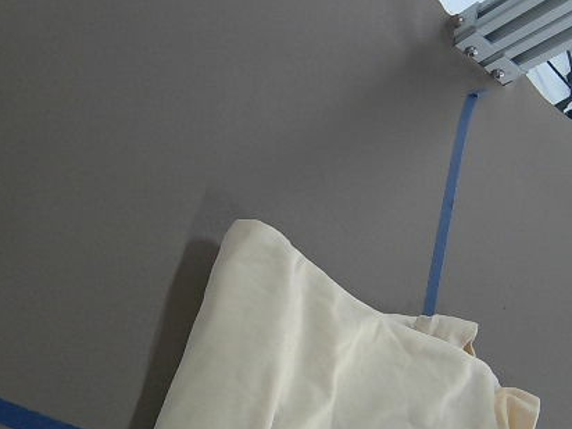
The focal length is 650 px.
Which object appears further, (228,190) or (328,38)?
(328,38)

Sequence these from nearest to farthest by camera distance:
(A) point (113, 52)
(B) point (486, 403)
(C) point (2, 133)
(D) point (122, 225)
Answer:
(C) point (2, 133)
(D) point (122, 225)
(A) point (113, 52)
(B) point (486, 403)

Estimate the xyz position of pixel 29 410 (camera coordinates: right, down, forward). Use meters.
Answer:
(-0.116, 0.088, 0.285)

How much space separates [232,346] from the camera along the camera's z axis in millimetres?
348

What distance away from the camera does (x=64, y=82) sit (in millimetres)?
337

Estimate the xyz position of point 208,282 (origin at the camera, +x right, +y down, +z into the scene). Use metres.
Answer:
(-0.042, 0.037, 0.350)

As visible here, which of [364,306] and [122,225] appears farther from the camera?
[364,306]

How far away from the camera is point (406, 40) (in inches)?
19.77

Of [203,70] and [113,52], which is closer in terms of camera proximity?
[113,52]

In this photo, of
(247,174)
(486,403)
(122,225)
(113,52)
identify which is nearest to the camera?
(122,225)

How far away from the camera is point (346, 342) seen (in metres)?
0.39

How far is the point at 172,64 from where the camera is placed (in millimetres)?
378

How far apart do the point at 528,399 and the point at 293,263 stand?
0.21 metres

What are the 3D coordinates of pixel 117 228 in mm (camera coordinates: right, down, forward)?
(-88, 7, 332)

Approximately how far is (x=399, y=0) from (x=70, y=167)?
30.4cm

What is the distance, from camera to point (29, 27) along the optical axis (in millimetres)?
334

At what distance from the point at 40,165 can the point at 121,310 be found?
8.2cm

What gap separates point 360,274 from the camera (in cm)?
41.8

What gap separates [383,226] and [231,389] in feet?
0.53

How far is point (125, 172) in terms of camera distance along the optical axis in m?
0.34

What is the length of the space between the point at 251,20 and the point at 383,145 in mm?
125

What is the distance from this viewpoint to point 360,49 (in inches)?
18.56

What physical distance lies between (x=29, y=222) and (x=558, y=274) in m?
0.42
